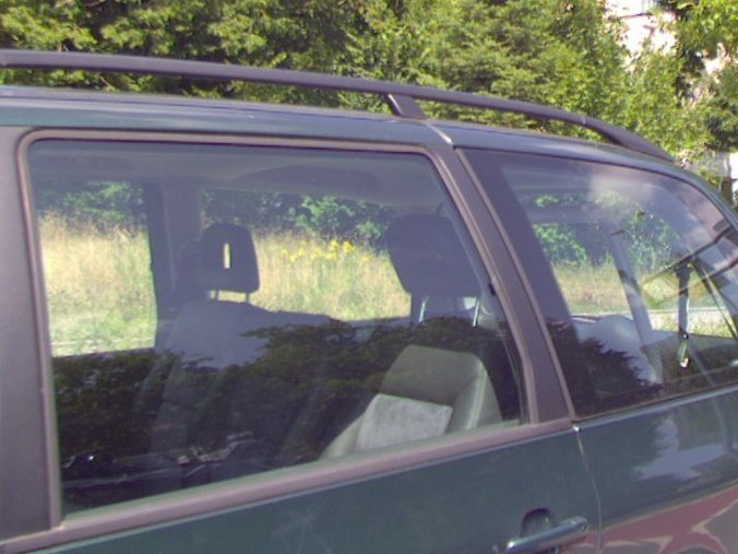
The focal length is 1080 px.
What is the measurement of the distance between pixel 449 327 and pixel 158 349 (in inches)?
42.1

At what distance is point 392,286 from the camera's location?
86.5 inches

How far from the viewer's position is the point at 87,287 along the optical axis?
176cm

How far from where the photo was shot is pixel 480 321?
369 centimetres

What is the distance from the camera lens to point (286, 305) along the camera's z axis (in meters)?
2.79

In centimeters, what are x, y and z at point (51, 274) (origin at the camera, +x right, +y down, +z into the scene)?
(-45, 0, 161)

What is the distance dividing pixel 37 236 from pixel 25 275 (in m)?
0.10

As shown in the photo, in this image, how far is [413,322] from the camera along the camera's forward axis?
12.1 feet

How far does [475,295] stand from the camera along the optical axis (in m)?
3.77

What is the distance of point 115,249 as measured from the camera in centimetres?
170

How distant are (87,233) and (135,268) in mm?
108

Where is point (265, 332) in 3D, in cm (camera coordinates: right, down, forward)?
(-32, 16, 345)

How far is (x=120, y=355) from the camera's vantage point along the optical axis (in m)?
3.19

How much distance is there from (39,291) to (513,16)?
63.6ft

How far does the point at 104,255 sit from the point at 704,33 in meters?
7.84

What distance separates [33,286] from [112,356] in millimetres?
1396

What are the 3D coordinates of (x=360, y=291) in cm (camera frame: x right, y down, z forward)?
(-1, 3, 222)

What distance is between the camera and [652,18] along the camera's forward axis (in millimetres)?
8889
